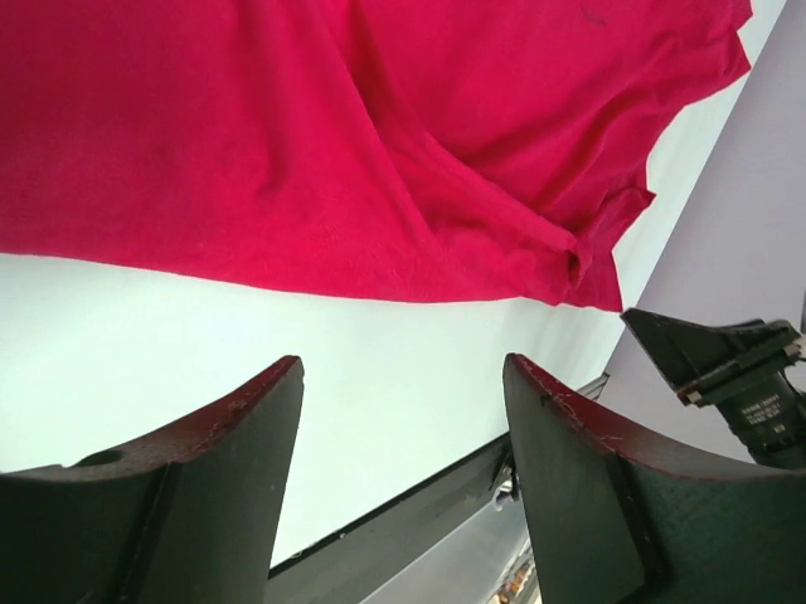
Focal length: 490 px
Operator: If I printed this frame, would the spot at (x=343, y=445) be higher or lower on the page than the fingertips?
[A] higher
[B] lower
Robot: B
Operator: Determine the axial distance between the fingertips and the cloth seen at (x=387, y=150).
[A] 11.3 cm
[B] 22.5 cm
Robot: A
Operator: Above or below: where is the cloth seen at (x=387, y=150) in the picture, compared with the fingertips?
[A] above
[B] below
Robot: A
